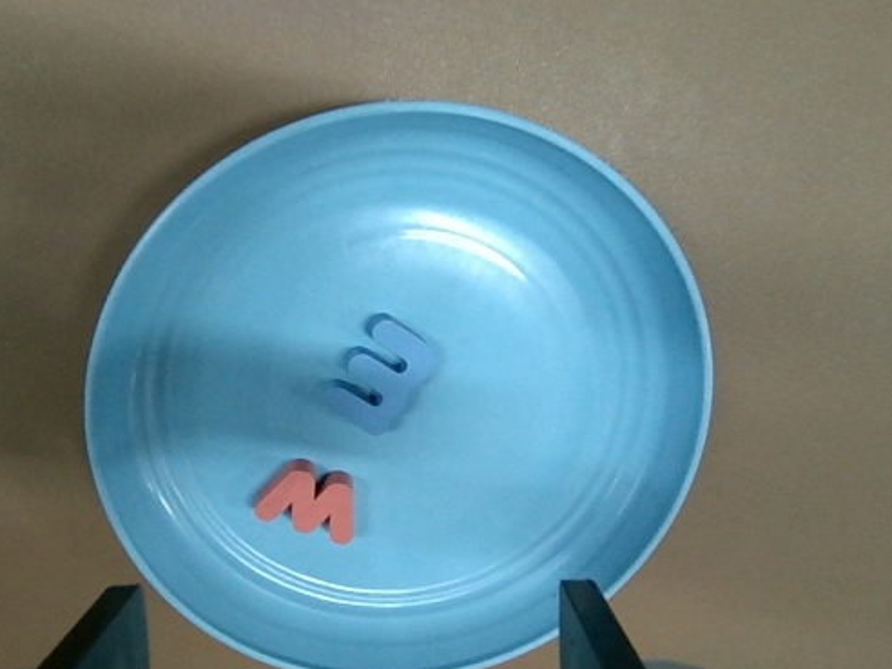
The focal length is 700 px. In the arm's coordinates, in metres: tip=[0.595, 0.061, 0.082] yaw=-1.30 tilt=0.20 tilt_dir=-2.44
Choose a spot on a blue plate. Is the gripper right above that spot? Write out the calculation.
Blue plate: pixel (542, 300)
Spot straight below the gripper: (346, 441)
Gap right in the image ~ 0.067 m
Gap up in the image ~ 0.047 m
Image right, in the arm's axes = (cos(yaw), sin(yaw)) = (cos(-1.30), sin(-1.30)) = (0.267, -0.964)
Image up, in the arm's axes = (-sin(yaw), cos(yaw)) = (0.964, 0.267)
Move = gap right * image right + gap up * image up = 0.067 * (0.267, -0.964) + 0.047 * (0.964, 0.267) = (0.063, -0.052) m
Target = tip + move = (0.595, 0.061) + (0.063, -0.052) = (0.658, 0.009) m
Distance to move = sqrt(0.063**2 + (-0.052)**2) = 0.082 m
Lined up (within 0.02 m)? 0.082 >= 0.02, so no
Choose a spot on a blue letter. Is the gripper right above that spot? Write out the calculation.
Blue letter: pixel (383, 374)
Spot straight below the gripper: (346, 441)
Gap right in the image ~ 0.013 m
Gap up in the image ~ 0.027 m
Image right, in the arm's axes = (cos(yaw), sin(yaw)) = (cos(-1.30), sin(-1.30)) = (0.267, -0.964)
Image up, in the arm's axes = (-sin(yaw), cos(yaw)) = (0.964, 0.267)
Move = gap right * image right + gap up * image up = 0.013 * (0.267, -0.964) + 0.027 * (0.964, 0.267) = (0.029, -0.005) m
Target = tip + move = (0.595, 0.061) + (0.029, -0.005) = (0.624, 0.056) m
Distance to move = sqrt(0.029**2 + (-0.005)**2) = 0.029 m
Lined up (within 0.02 m)? 0.029 >= 0.02, so no
